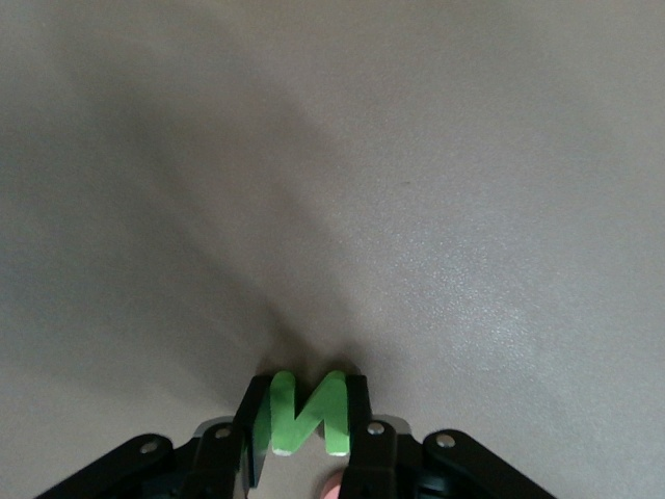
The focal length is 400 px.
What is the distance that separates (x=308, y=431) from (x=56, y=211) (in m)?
0.12

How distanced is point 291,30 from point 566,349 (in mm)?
162

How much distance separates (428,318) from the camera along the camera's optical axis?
0.16 meters

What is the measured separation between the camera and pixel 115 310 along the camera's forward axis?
152 millimetres

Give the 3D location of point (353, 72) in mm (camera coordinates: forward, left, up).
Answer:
(146, -7, 65)

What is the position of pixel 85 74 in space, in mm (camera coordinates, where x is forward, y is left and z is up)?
(143, 90, 64)

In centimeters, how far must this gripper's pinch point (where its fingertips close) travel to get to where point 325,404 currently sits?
1.9

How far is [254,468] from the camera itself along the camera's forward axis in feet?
0.41

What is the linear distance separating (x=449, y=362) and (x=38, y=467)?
0.551 feet

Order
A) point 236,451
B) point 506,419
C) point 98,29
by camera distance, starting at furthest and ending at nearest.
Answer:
point 506,419 → point 98,29 → point 236,451

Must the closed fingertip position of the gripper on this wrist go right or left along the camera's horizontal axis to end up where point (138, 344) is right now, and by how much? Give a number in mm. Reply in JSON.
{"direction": "left", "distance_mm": 65}

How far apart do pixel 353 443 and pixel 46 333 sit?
0.411ft

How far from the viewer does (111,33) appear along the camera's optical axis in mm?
142

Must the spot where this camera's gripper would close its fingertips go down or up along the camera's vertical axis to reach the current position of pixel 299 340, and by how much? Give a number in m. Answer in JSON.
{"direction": "up", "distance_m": 0.025}

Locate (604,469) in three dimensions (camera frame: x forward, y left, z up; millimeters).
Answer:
(165, -112, -91)

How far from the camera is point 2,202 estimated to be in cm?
14.7

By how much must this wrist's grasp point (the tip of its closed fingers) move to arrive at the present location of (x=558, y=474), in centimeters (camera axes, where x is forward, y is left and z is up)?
(0.1, -10.3, -3.3)

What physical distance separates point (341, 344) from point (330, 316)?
0.039 ft

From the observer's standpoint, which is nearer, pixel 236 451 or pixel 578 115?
pixel 236 451

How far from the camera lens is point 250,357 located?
156mm

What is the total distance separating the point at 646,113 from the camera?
0.15m

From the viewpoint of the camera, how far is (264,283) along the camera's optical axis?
15.3cm

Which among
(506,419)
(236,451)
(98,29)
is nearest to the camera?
(236,451)

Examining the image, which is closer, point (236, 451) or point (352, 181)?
point (236, 451)

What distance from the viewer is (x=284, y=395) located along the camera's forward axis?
148 mm
